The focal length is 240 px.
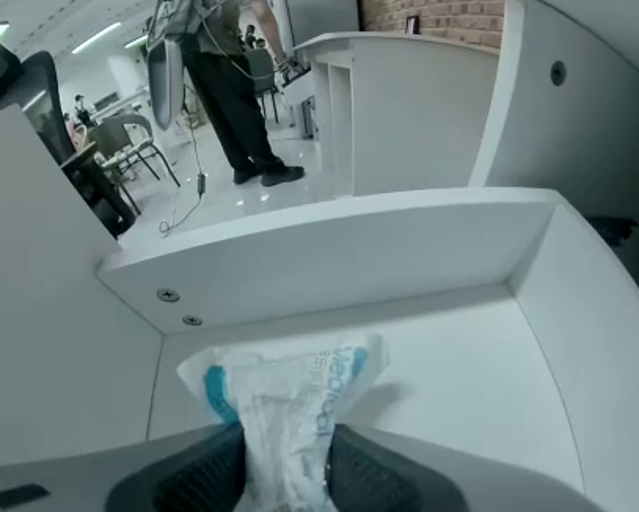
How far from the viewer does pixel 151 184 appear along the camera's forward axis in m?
1.824

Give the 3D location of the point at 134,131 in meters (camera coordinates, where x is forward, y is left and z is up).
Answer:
(1.486, 1.384, 1.064)

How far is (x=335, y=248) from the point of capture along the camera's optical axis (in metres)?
0.132

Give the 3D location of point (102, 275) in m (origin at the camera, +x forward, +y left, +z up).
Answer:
(0.121, 0.145, -0.006)

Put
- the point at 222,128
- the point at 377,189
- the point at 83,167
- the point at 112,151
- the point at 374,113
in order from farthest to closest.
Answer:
1. the point at 112,151
2. the point at 222,128
3. the point at 377,189
4. the point at 374,113
5. the point at 83,167

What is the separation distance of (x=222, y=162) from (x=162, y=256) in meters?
2.028

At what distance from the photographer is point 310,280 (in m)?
0.143

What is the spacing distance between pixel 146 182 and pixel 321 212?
2.452 meters

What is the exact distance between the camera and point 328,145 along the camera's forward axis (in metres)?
1.465

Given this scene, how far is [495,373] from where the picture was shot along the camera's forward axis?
0.132 meters

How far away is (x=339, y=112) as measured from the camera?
2.853 ft

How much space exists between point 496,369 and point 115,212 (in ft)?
2.885

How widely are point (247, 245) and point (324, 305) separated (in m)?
0.068

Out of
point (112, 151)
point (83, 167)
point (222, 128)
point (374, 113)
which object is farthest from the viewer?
point (112, 151)

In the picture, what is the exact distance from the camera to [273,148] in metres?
1.909

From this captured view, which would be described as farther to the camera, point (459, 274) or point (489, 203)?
point (459, 274)

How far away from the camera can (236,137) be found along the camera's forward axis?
1.291m

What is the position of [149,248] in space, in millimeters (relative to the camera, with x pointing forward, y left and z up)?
(123, 101, 8)

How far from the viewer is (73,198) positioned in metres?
0.119

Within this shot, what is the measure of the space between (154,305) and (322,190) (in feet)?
4.396

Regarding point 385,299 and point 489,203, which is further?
point 385,299

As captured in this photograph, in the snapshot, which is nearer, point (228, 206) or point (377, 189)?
point (377, 189)

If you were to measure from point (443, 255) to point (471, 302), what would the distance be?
0.189ft
